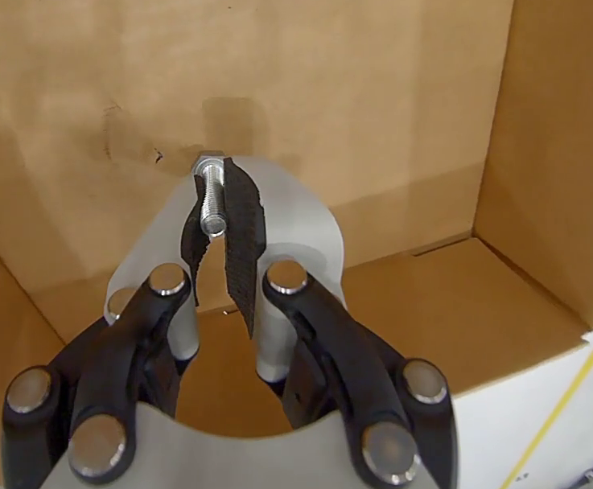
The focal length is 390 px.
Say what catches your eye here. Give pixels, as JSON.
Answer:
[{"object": "small silver bolt", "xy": [210, 196]}]

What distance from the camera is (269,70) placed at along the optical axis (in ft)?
0.391

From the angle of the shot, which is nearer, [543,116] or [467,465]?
[543,116]

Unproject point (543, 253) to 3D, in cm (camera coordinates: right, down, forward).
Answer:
(9.9, 0.4, 16.8)

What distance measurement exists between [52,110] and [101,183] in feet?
0.097

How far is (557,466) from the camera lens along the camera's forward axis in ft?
13.220

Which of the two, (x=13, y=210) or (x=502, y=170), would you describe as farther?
(x=502, y=170)

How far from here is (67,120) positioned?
0.110 metres

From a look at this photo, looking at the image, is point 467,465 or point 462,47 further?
point 467,465

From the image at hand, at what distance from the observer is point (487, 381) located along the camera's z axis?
16.0 centimetres

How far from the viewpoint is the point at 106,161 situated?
4.82 inches

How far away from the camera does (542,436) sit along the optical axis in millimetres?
3232

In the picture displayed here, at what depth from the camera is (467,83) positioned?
145 mm

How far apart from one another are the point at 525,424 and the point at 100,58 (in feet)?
11.348

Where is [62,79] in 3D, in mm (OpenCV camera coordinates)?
(-70, -48, 101)

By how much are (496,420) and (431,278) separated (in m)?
2.988

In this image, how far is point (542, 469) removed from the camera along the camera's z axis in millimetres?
3943
